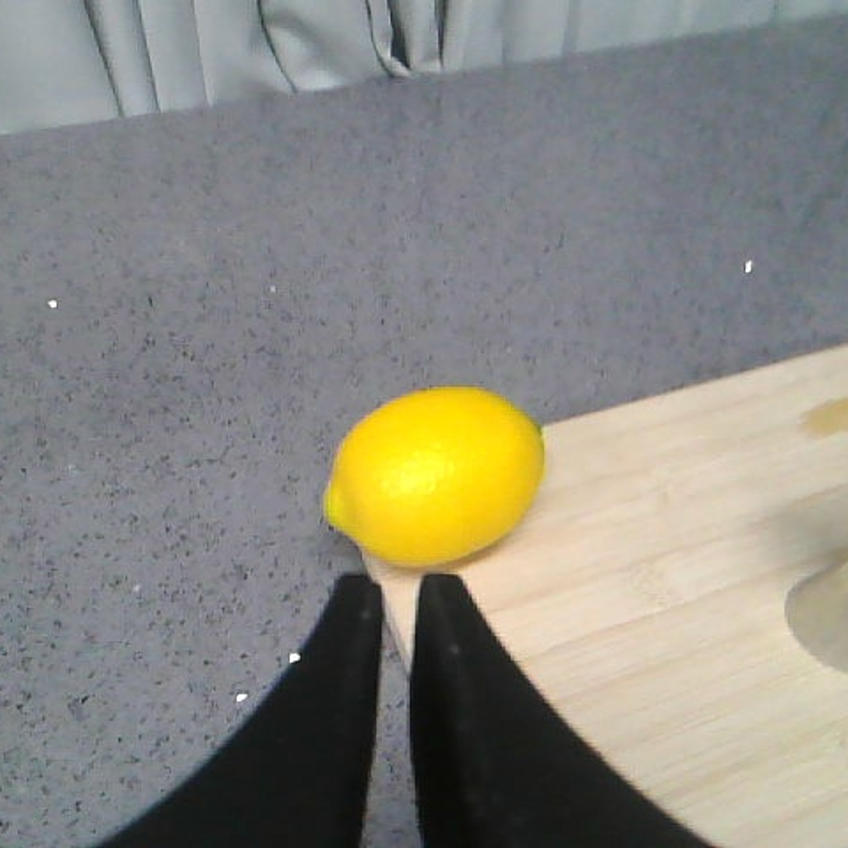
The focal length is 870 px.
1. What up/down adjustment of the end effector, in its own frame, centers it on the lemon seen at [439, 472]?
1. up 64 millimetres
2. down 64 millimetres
2
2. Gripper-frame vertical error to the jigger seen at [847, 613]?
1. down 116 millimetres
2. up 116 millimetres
1
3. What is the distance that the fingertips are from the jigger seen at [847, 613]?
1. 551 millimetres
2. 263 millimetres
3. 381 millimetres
2
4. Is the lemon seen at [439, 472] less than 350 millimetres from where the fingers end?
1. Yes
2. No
1
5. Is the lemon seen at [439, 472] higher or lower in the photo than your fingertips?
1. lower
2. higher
2
